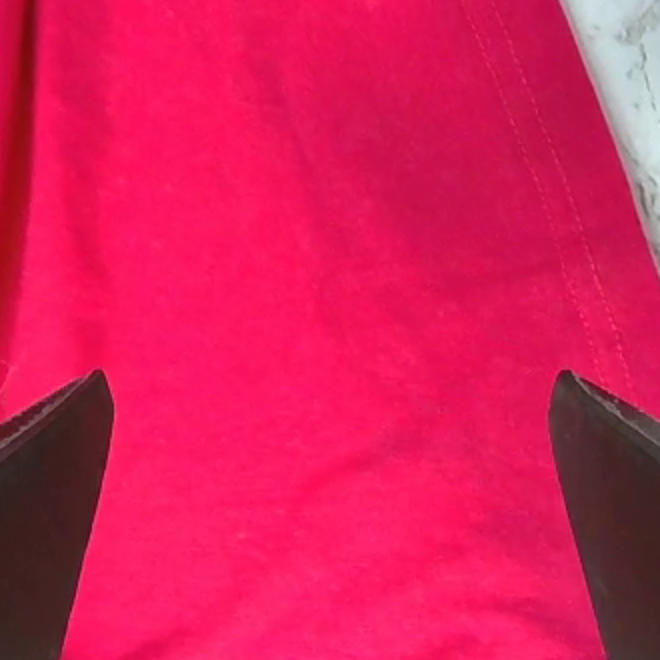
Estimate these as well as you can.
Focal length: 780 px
Looking through the camera, the red cloth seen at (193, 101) is about 22 centimeters away.
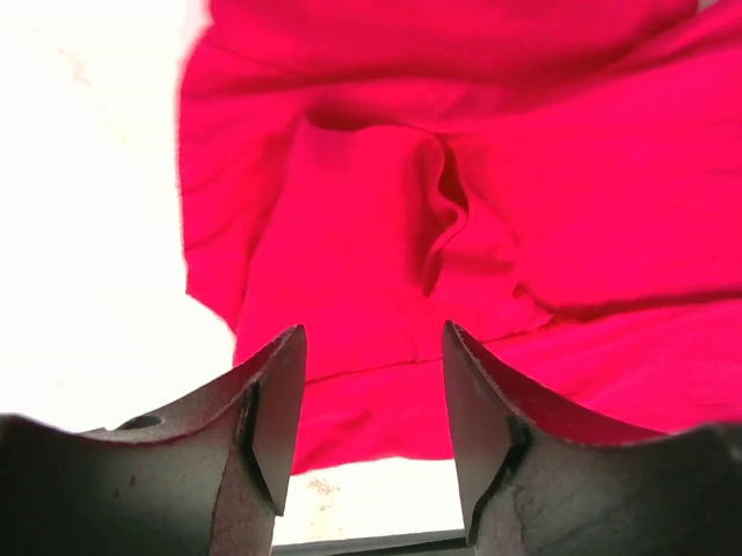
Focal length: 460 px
Looking through the camera, the red cloth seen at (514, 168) is about 23 centimeters away.
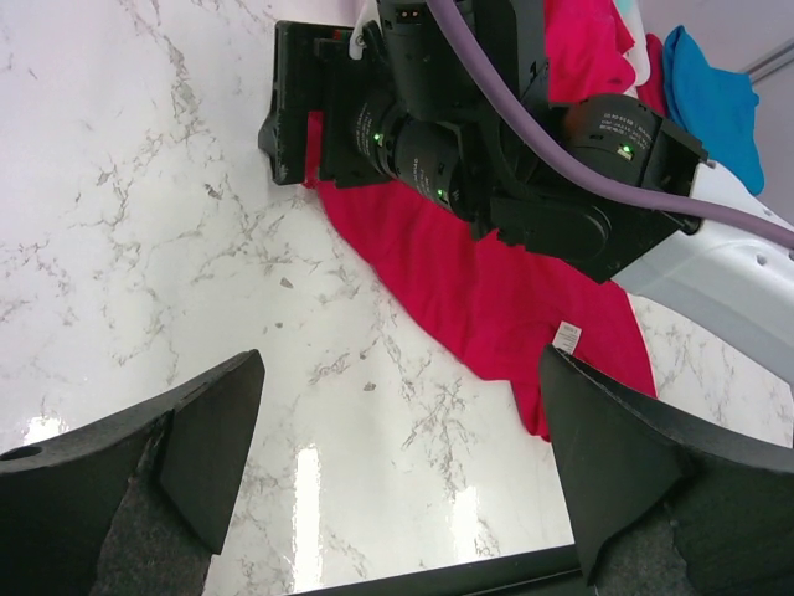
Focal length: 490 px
Looking through the camera, the crimson cloth seen at (491, 301) is about 46 centimeters away.
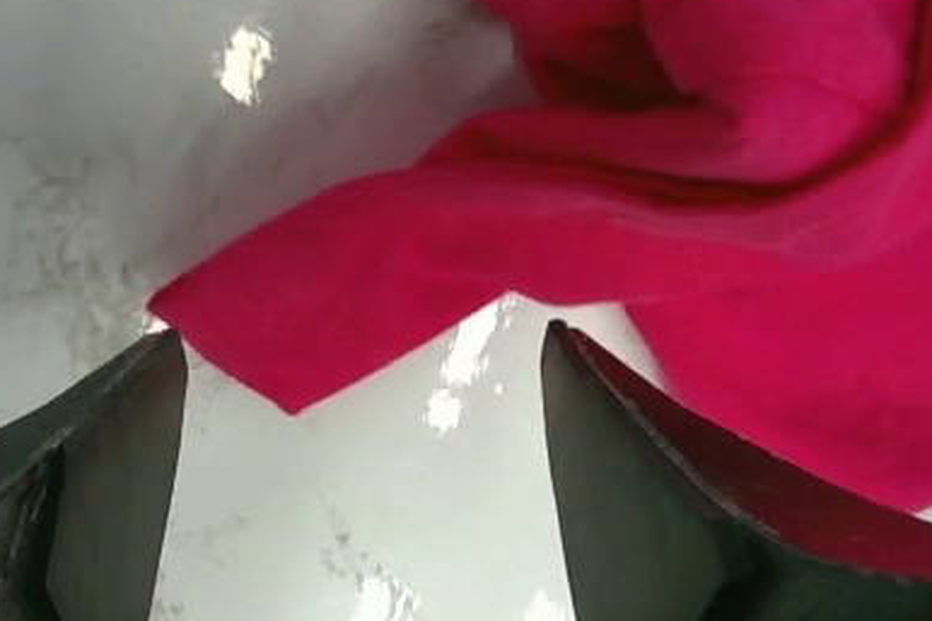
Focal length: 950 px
Looking through the camera, the red cloth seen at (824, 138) is about 15 centimeters away.
